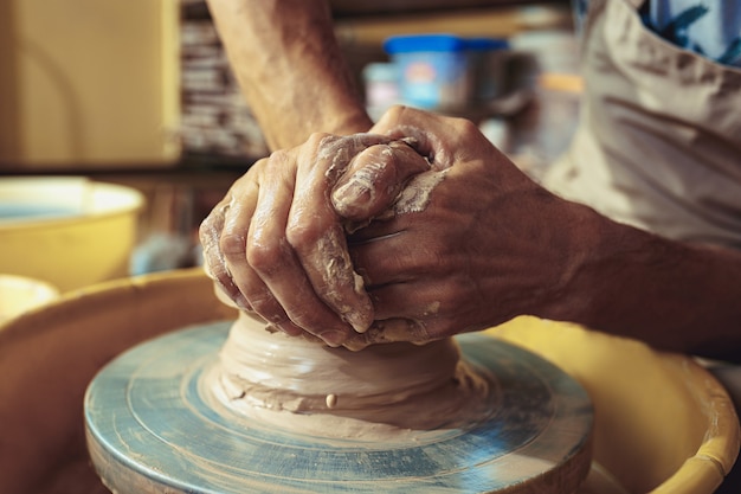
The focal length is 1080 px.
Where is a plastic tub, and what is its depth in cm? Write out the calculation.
Location: (446, 69)
Edges: (395, 66), (503, 71)
Size in pixels = sqrt((503 - 395)^2 + (71 - 66)^2) = 108 px
Physical size ≈ 14.0 cm
Distance = focal length * physical size / size in pixels = 1080 * 14.0 / 108 = 140.0 cm
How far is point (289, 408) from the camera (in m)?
0.55
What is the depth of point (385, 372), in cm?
55.4
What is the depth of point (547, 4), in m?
1.36
